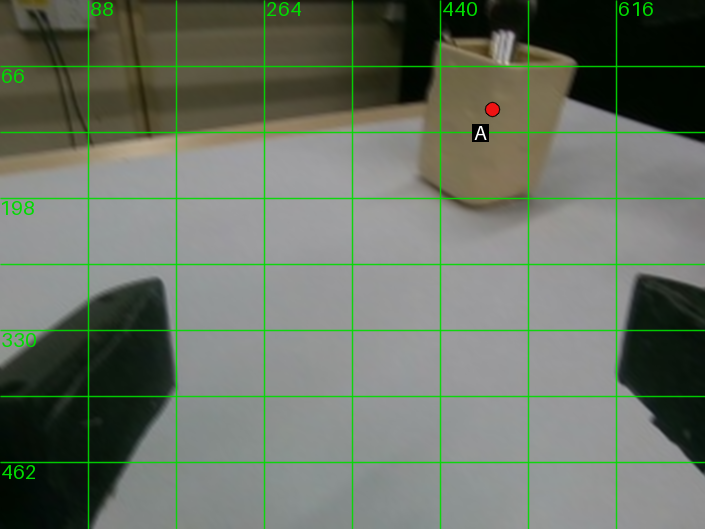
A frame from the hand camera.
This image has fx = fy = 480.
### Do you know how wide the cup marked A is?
About 3.9 inches, judging by the image.

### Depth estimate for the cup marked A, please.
12.9 inches.

